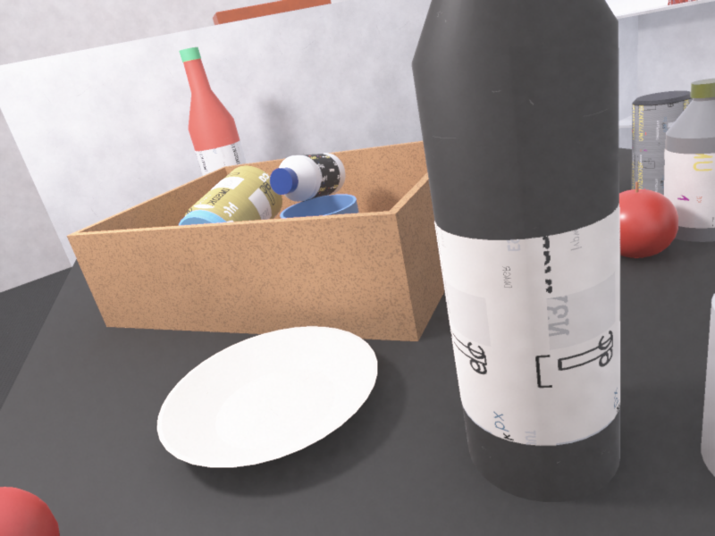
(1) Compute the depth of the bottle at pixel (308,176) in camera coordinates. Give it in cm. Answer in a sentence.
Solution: The image puts the bottle at pixel (308,176) at a depth of 58.6 centimeters.
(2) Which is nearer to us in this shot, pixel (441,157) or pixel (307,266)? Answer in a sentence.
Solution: When pixel (441,157) and pixel (307,266) are compared by distance to the camera, the closer is pixel (441,157).
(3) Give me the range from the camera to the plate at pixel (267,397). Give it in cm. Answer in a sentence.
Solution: The plate at pixel (267,397) has a depth from the camera of 41.5 centimeters.
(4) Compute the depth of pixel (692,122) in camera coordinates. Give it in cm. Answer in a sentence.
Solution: Relative to the camera, pixel (692,122) sits at a depth of 49.2 centimeters.
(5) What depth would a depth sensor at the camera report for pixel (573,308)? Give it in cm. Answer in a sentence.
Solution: The image puts pixel (573,308) at a depth of 23.3 centimeters.
